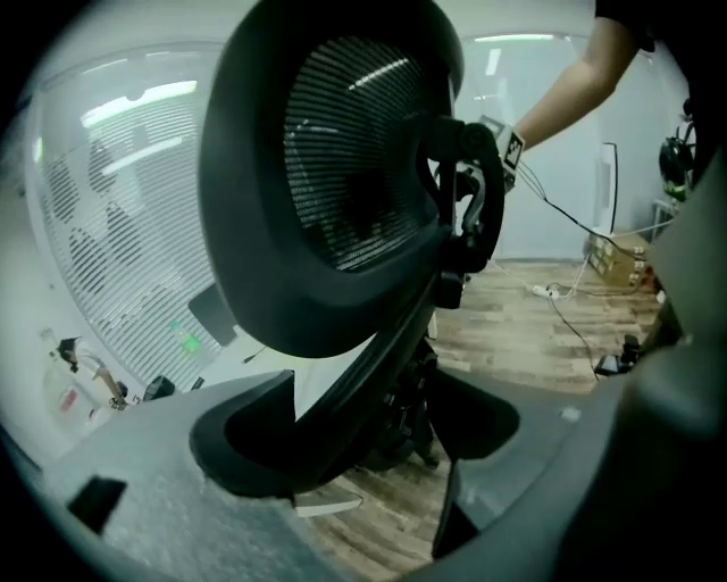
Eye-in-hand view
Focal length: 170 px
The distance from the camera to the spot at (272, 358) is 47.6 cm.
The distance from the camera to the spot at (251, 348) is 54.6 cm.
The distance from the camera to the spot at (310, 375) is 38.8 cm.
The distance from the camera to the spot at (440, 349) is 115.0 cm.
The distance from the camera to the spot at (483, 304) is 133.7 cm.
